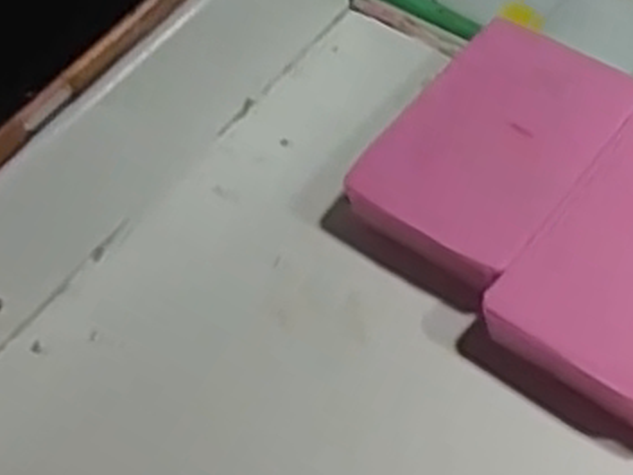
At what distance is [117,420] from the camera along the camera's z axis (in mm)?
311

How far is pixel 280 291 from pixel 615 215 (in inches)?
3.97

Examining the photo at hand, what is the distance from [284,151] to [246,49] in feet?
0.115

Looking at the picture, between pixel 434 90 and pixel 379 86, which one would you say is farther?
pixel 379 86

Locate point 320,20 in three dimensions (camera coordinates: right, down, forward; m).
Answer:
(0.002, -0.074, 0.353)

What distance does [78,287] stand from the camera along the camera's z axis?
329 mm

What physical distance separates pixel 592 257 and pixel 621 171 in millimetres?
30

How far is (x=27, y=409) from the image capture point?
0.314 meters

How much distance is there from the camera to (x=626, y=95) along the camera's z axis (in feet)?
0.943

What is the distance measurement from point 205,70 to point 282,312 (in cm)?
8.1

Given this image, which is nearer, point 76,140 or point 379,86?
point 76,140

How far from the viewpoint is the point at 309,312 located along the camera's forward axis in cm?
30.2

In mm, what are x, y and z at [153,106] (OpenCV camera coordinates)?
(-46, -39, 317)

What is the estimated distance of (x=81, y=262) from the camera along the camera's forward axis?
326 millimetres

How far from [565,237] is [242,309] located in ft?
0.319

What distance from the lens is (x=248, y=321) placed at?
0.305 metres

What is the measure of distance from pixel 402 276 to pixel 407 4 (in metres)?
0.110

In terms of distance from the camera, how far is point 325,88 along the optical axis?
345mm

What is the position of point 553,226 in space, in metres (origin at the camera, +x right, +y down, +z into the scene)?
(0.064, -0.003, 0.269)

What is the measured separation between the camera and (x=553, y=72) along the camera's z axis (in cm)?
29.5
